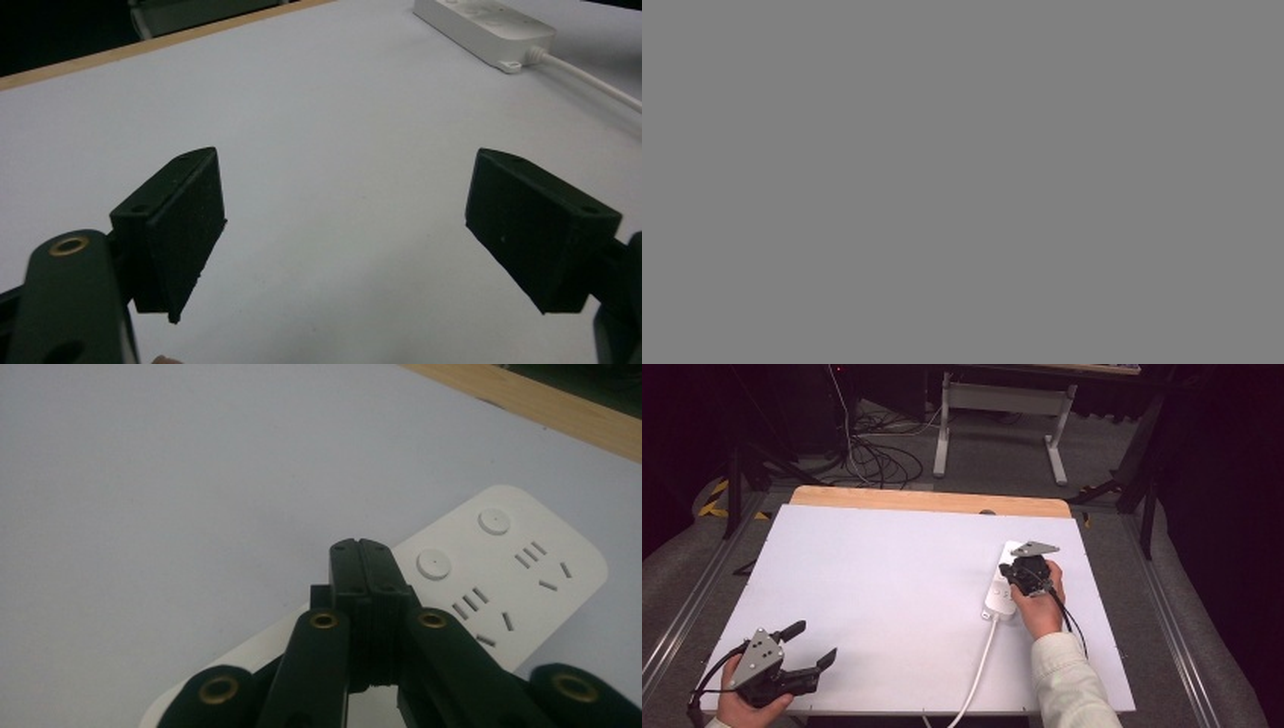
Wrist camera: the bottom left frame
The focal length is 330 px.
Operator: Check if the spot at column 436, row 651 is closer to camera than the round button near column 438, row 563.
Robot: yes
Operator: From where this photo was taken, how far away is the spot at column 435, row 578 (mm)? No need to be exact.
Robot: about 139 mm
Operator: Of the spot at column 448, row 381 and the spot at column 114, row 632, which lies nearer to the camera?
Robot: the spot at column 114, row 632
Operator: closest to cam between the spot at column 119, row 693 and the spot at column 312, row 525?
Robot: the spot at column 119, row 693
